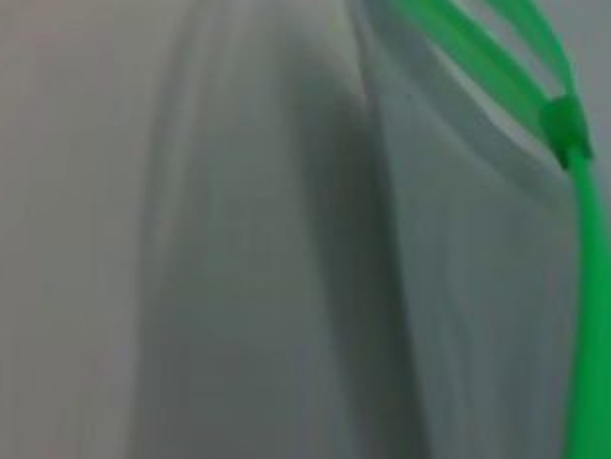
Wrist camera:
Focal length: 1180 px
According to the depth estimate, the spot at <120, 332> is 29.5 centimeters from the camera.
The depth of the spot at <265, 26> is 37.4 centimeters.
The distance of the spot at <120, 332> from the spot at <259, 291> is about 4.8 centimeters.
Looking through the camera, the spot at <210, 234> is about 32.6 centimeters away.
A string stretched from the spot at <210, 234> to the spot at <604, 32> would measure 19.8 centimeters.
